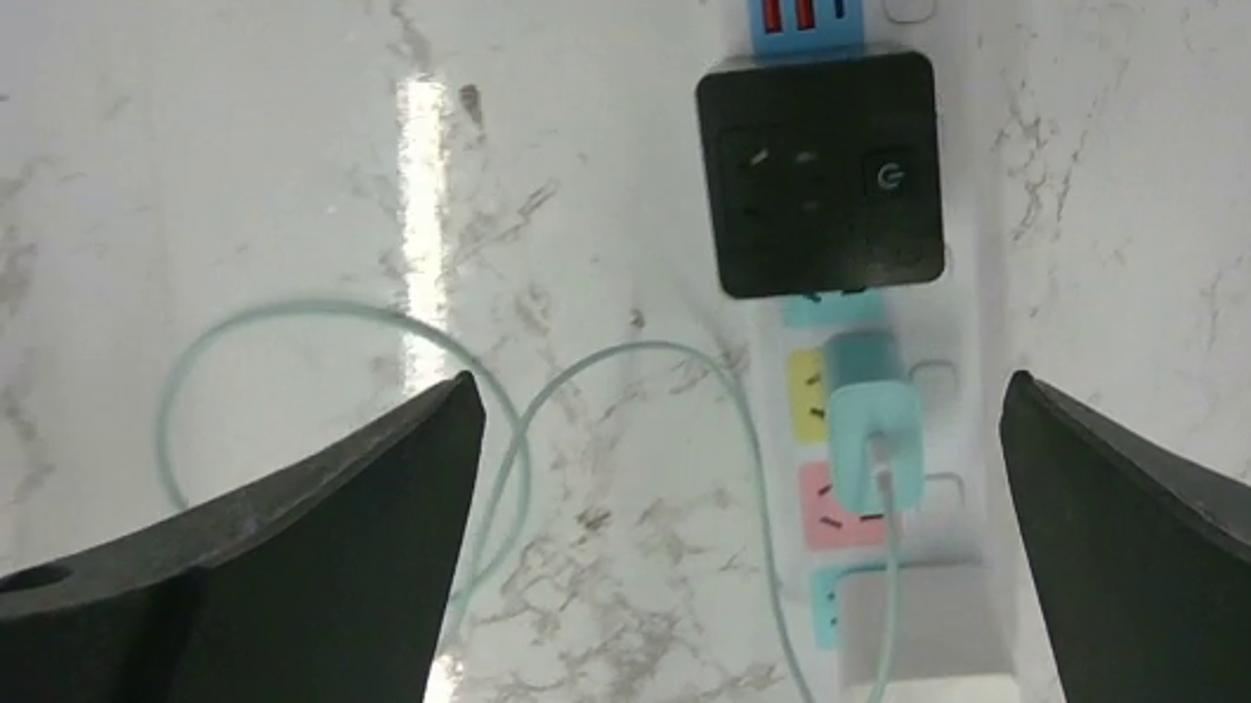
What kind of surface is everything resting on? A white, marble-patterned surface
Of the two, the object seen at 926,673 and the matte black cube plug seen at 824,171, which one is farther back? That's the object seen at 926,673.
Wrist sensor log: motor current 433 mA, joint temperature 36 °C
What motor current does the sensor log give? The motor current is 433 mA.
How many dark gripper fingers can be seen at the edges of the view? There are two gripper fingers in view.
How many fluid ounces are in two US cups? 16 fluid ounces
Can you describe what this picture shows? Two dark gripper fingers frame a white power strip with colourful sockets, which has a black block, a teal adapter with a pale green cable and a white block on it, all on a marbled surface.
How wide is the matte black cube plug seen at 824,171 from the gripper's point of view? No need to be exact. Maybe 6 cm.
